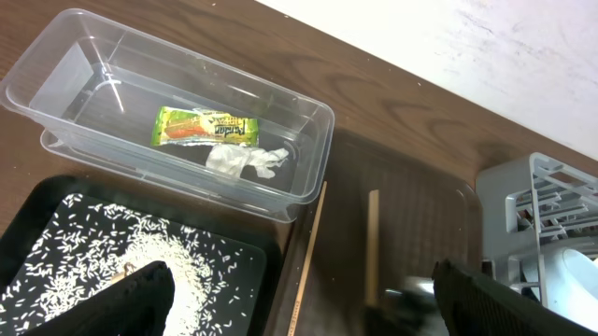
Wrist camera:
Now find how far the snack wrapper at (200,126) is from the black tray at (57,187). (in centimetres)

18 cm

What's the span of the snack wrapper at (200,126) along its longest direction, in centimetres?

13 cm

What depth does the camera see the black tray at (57,187) at, in centimetres?

34 cm

